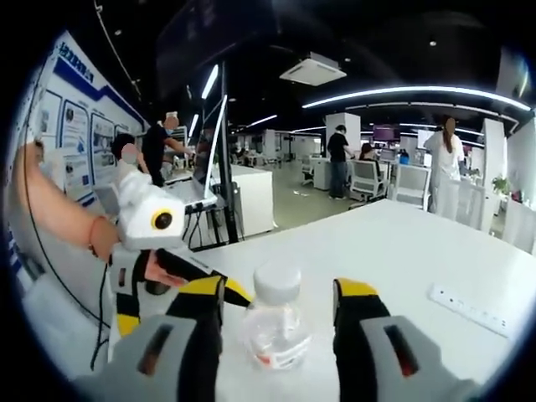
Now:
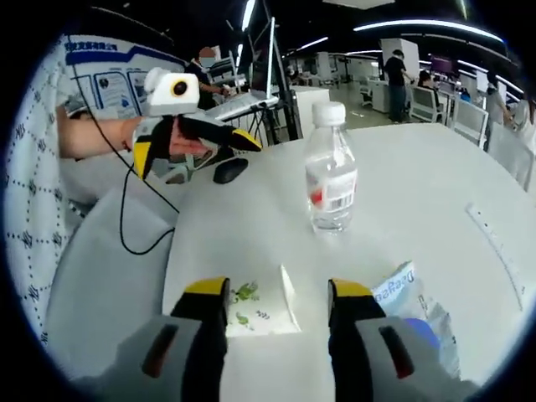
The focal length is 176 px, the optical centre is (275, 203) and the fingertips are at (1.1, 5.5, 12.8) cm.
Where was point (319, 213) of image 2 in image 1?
[267, 367]
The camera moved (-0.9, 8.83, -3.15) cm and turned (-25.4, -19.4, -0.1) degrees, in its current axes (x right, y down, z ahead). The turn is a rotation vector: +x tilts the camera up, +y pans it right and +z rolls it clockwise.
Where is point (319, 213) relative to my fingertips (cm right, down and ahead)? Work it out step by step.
Same point in image 1: (267, 367)
Lens distortion: too large to triangulate
Depth ~ 20.4 cm
Right of the camera = (x - centre x) * depth / focal length = (319 - 275) * 20.4 / 176 = 5.1 cm
Down from the camera = (y - centre y) * depth / focal length = (213 - 203) * 20.4 / 176 = 1.2 cm
From the fingertips = (right, down, depth) - fingertips = (5.1, 1.2, 20.4) - (1.1, 5.5, 12.8) = (4.0, -4.3, 7.6) cm
Between the fingers? no
